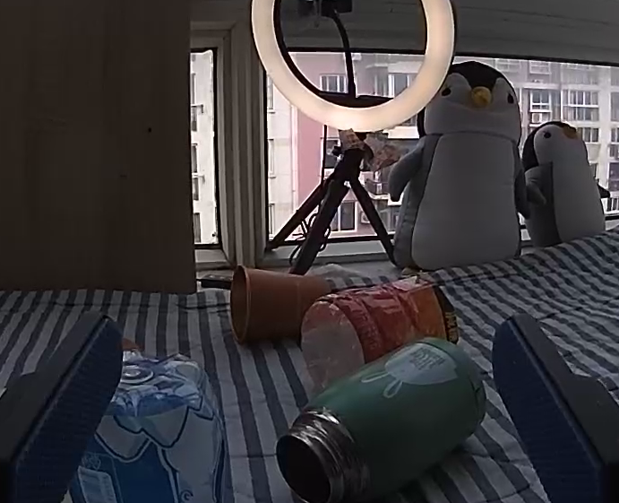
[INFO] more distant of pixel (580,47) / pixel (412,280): pixel (580,47)
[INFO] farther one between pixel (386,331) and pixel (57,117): pixel (57,117)
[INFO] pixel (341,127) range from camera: 651 mm
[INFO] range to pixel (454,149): 716 mm
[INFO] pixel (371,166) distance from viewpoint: 700 mm
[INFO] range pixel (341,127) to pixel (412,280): 272 mm
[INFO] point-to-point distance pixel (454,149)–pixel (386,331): 405 mm
